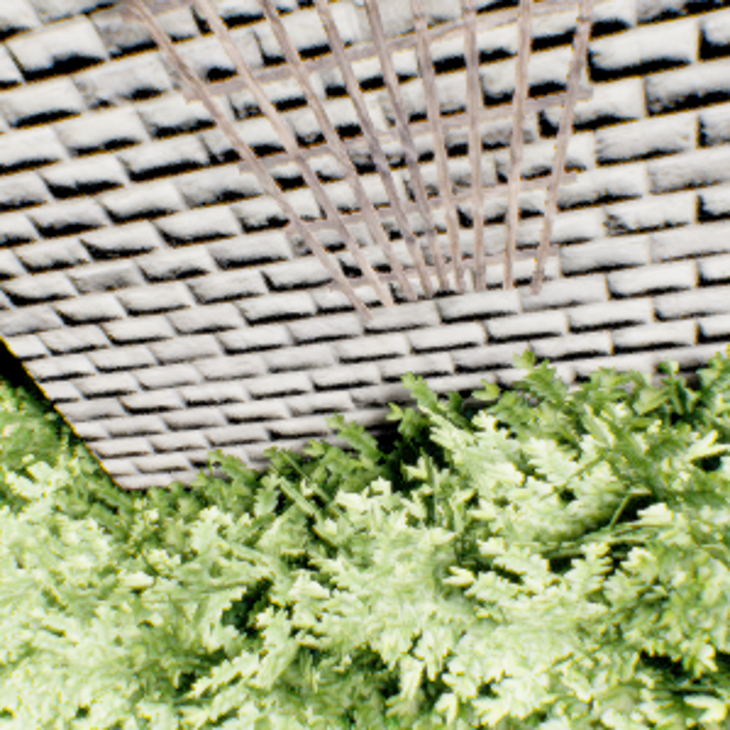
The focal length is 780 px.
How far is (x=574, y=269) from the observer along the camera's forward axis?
233cm

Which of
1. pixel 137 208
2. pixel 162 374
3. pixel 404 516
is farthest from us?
pixel 162 374

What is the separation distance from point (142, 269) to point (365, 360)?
0.79m

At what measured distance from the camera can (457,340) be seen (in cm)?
257

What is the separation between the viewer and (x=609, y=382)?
2.36 metres

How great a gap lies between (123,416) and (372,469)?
101 centimetres

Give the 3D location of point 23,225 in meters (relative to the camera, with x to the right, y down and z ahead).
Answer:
(-1.06, -0.43, 2.41)

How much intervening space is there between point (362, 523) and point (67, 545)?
1.38 metres

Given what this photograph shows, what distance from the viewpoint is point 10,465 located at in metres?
3.59

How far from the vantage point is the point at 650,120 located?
199 centimetres

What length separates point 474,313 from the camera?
249cm

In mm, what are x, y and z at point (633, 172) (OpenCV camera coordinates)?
(713, -511, 2091)

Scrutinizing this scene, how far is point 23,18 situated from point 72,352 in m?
1.19

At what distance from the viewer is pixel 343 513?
2632 mm

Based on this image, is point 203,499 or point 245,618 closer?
point 245,618

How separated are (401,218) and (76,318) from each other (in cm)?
121

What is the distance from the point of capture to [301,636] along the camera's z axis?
2601mm

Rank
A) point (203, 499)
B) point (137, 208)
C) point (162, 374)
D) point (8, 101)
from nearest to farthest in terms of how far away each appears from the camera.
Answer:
point (8, 101), point (137, 208), point (162, 374), point (203, 499)

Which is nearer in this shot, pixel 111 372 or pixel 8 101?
pixel 8 101

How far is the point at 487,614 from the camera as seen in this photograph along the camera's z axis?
223cm

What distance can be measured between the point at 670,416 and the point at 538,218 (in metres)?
0.92

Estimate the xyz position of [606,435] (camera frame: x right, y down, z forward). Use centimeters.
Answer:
(68, 20, 222)

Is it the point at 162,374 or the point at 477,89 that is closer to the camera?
the point at 477,89
